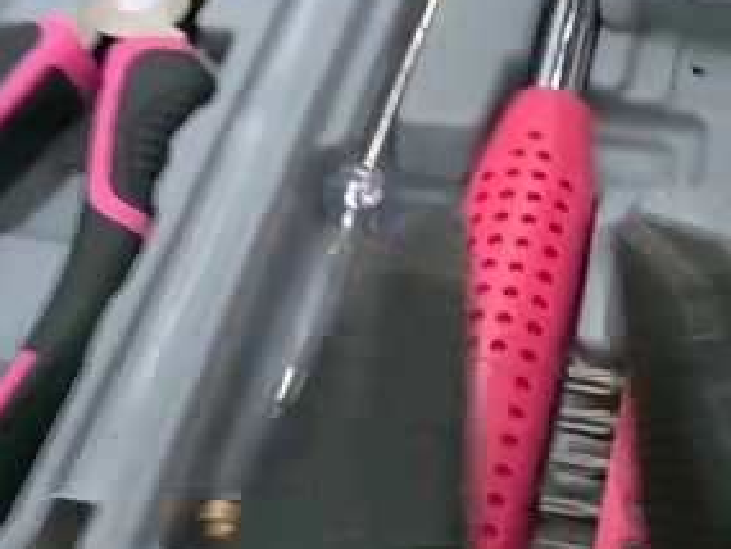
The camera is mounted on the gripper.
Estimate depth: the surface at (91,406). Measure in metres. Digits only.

0.160

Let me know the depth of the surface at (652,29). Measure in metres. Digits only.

0.197

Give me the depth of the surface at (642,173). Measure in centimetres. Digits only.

17.8

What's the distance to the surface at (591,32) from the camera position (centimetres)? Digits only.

19.5

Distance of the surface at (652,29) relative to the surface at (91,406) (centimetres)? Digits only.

12.6

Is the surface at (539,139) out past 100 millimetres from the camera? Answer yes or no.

yes

